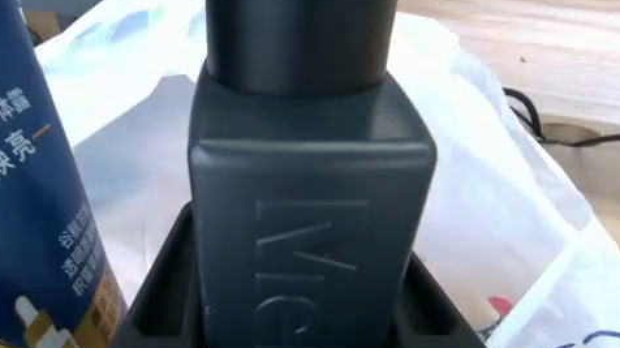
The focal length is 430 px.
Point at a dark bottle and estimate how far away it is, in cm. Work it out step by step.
Pixel: (313, 151)
Edges: (194, 215), (420, 215)
Span in the image = 420 - 194 = 226 px
Actual span ≈ 3.2 cm
Distance from the camera = focal length × actual span / span in the image = 430 × 3.2 / 226 = 6.1 cm
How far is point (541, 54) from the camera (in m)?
0.347
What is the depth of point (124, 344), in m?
0.076
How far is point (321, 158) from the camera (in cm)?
5.6
